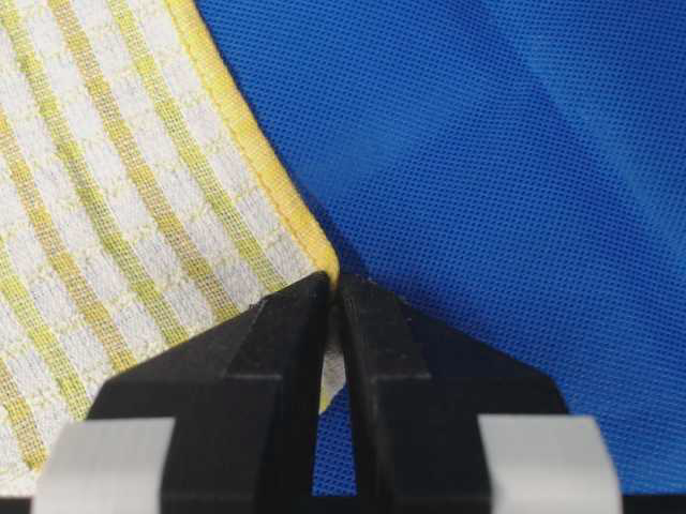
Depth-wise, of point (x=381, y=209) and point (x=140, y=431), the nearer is point (x=140, y=431).
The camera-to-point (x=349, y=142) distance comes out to 17.5 centimeters.
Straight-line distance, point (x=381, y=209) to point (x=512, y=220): 3.3 centimeters.
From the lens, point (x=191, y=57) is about 17.4 centimeters away.
